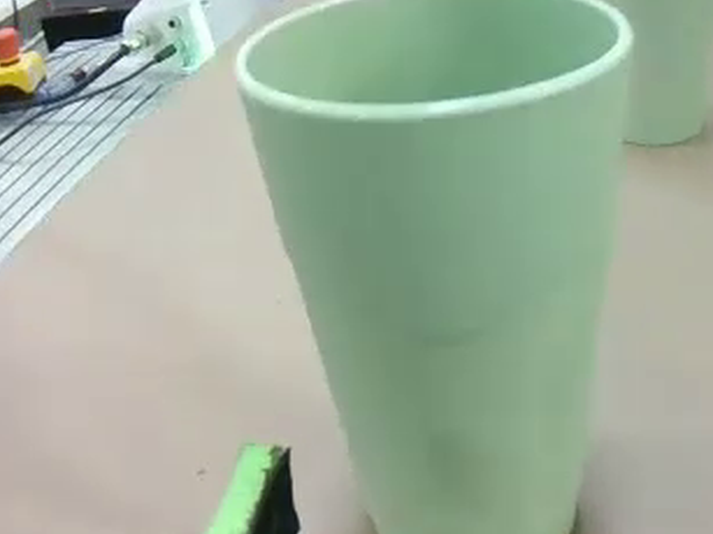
the spot at pixel column 563, row 381 z-depth: 7.6 in
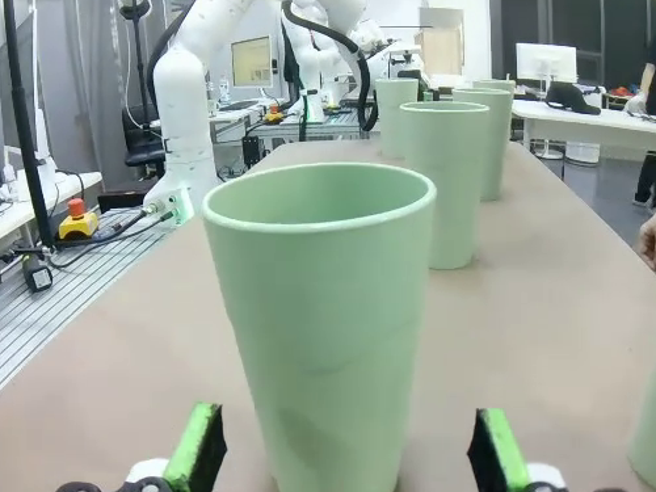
the spot at pixel column 185, row 336 z-depth: 15.1 in
